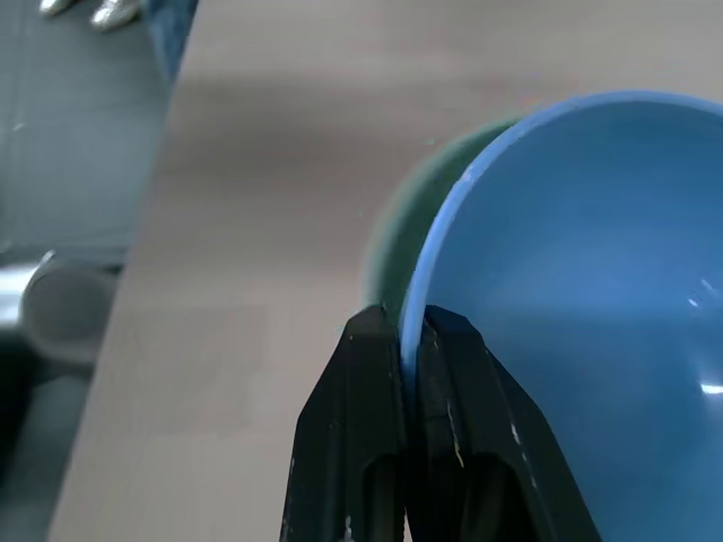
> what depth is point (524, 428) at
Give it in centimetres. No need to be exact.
approx. 6 cm
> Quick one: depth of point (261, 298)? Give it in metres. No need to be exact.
approx. 0.21 m
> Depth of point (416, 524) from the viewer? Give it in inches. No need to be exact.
approx. 3 in
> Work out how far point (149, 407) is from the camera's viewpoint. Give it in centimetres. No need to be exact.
approx. 19 cm
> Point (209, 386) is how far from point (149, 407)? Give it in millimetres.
approx. 26 mm
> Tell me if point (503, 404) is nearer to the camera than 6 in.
yep
